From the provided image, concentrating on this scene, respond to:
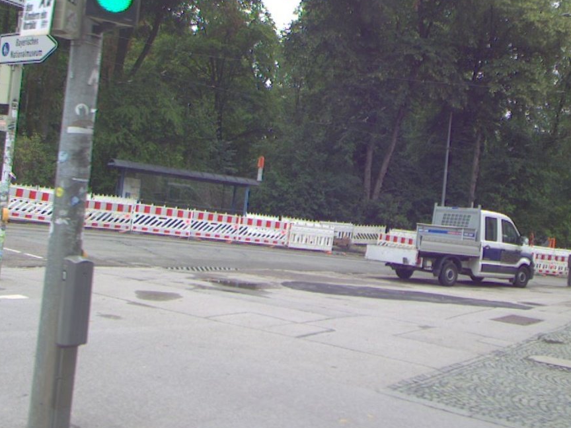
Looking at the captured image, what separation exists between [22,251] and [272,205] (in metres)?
20.8

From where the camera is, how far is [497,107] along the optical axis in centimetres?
3795

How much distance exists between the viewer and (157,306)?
9195mm

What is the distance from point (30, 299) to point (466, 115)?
33318 mm

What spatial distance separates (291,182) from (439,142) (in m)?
18.5

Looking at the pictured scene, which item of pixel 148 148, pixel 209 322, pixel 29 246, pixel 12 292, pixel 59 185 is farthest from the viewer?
pixel 148 148

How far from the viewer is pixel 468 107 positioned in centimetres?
3766

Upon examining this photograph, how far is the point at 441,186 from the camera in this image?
4042 cm

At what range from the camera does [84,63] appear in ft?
12.5

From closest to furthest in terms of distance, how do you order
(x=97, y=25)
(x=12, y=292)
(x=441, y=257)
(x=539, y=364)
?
(x=97, y=25) < (x=539, y=364) < (x=12, y=292) < (x=441, y=257)

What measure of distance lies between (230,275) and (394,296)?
4064 mm

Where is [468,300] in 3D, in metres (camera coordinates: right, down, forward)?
(4.15, 1.88, 14.40)

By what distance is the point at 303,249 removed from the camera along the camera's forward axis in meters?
27.4

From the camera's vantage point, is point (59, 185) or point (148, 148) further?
point (148, 148)

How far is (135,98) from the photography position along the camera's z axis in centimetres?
3242

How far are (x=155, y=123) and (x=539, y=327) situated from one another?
79.6 feet

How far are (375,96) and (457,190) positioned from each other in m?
7.87

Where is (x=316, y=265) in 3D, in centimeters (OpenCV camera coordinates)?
(105, 162, 2147)

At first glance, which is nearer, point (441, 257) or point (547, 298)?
point (547, 298)

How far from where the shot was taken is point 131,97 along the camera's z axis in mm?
32415

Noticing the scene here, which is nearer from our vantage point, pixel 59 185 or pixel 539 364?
pixel 539 364

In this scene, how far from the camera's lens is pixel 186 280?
12.9 metres

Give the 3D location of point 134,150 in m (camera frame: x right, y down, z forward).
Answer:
(-7.15, -2.88, 32.19)
